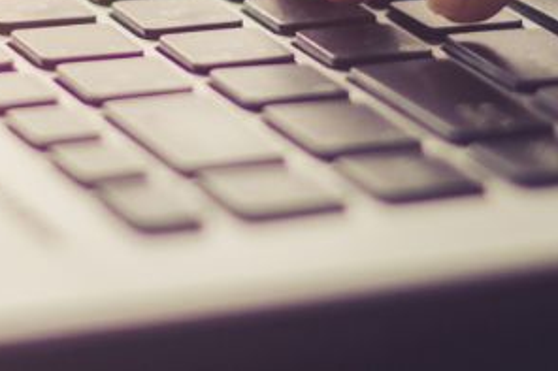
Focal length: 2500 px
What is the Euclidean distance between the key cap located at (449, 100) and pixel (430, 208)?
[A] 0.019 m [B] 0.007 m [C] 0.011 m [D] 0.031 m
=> [D]
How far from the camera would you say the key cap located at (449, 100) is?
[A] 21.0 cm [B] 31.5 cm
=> [B]
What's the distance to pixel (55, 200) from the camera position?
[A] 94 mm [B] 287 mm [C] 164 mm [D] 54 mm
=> [B]
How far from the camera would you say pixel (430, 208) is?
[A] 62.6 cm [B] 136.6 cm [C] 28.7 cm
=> [C]
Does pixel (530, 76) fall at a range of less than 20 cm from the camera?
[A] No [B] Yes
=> [A]
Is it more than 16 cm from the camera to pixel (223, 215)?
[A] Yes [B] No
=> [A]
